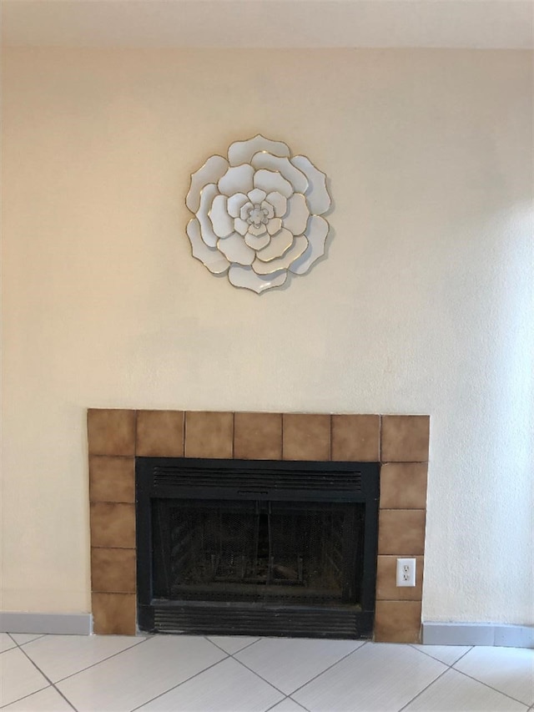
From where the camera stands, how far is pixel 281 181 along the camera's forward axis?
4.88 feet

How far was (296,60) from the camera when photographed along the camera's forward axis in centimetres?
149

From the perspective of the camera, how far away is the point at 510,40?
1442 mm

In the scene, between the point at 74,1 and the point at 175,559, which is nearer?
the point at 74,1

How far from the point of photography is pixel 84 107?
153 cm

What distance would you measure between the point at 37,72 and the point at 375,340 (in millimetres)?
1364

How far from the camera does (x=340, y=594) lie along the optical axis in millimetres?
1658

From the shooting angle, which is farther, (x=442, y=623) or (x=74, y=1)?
(x=442, y=623)

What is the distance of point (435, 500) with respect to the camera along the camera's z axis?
1585mm

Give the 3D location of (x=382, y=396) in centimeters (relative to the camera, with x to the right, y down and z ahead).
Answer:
(37, 13, 156)

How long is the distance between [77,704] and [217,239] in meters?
1.39

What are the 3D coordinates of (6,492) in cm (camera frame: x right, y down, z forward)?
(-88, 46, 163)

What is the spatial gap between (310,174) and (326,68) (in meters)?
0.33

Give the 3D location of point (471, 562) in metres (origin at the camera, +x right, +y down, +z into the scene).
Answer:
(0.67, 0.68, 1.60)

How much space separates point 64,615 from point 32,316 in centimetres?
101

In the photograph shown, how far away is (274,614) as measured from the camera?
5.38 ft

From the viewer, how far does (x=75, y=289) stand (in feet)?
5.15

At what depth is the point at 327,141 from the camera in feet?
4.94

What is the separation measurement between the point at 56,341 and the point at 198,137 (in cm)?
80

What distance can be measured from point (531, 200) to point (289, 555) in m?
1.40
